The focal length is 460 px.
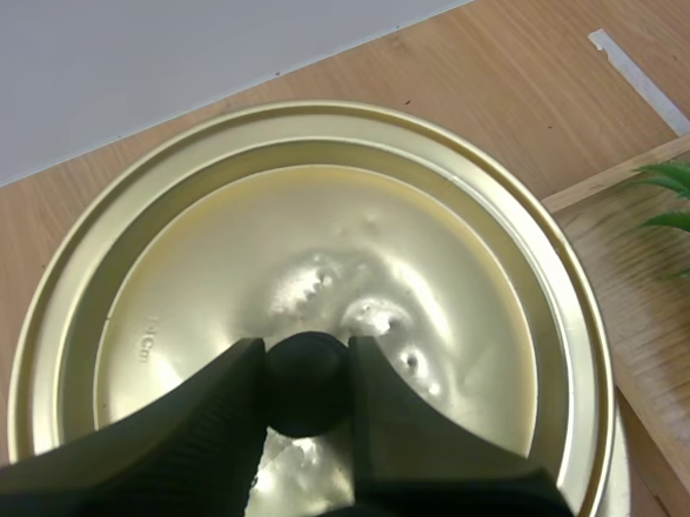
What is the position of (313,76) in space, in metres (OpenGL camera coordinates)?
(-0.019, 0.111, -0.279)

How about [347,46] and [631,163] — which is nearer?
[631,163]

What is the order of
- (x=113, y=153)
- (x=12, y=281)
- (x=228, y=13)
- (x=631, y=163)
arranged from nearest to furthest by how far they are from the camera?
(x=631, y=163), (x=12, y=281), (x=113, y=153), (x=228, y=13)

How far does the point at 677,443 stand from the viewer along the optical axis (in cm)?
16.9

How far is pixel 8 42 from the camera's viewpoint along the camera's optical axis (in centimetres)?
30.4

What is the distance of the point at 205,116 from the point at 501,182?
0.623 feet

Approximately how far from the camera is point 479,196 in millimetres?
149

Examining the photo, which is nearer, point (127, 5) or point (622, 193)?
point (622, 193)

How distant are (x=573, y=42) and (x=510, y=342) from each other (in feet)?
0.745

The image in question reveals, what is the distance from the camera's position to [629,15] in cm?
28.0

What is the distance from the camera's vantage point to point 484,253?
147mm

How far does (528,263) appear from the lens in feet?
0.475

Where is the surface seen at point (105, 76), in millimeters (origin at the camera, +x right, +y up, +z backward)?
(-149, 113, -288)

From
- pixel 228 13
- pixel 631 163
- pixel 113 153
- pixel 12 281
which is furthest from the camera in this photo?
pixel 228 13

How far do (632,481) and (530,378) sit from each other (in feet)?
0.324

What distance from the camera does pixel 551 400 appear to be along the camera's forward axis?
0.134 metres

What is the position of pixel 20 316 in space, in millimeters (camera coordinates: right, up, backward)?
(-162, -29, -233)

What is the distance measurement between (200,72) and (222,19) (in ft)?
0.150

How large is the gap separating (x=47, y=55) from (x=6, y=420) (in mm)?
224

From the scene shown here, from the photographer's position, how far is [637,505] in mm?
183

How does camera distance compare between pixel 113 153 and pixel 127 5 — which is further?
pixel 127 5

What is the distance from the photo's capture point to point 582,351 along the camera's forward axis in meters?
0.135
